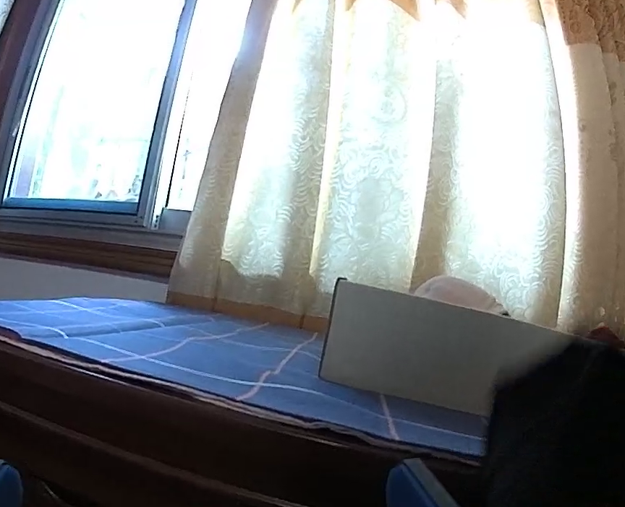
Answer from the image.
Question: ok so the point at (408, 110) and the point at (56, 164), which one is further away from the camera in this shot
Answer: point at (56, 164)

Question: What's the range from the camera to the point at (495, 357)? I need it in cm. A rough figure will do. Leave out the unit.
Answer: 34

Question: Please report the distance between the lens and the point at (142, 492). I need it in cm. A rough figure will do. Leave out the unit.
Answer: 25

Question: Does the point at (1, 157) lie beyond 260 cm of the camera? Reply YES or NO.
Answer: NO

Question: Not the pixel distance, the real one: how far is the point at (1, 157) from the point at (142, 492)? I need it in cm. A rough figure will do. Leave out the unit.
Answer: 123

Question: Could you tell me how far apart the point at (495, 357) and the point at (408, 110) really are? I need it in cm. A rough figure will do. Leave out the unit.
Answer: 58

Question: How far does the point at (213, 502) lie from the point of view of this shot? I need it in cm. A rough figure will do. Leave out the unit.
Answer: 24

